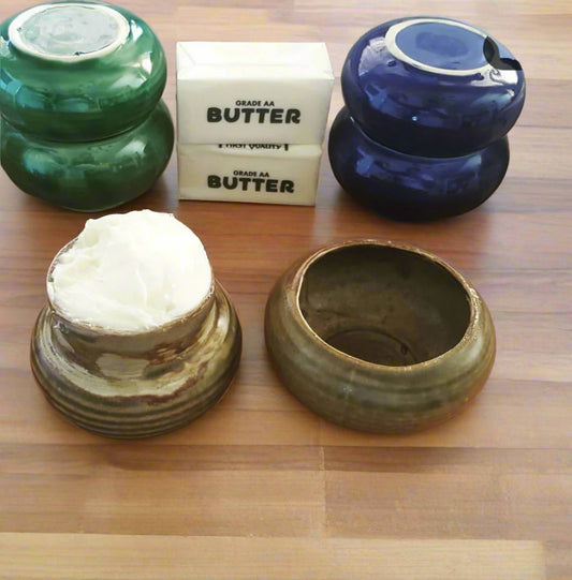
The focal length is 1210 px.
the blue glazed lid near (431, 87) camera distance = 61.5 cm
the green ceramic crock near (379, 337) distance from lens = 62.6 cm
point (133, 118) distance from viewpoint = 63.0 cm
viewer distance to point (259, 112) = 64.6 cm
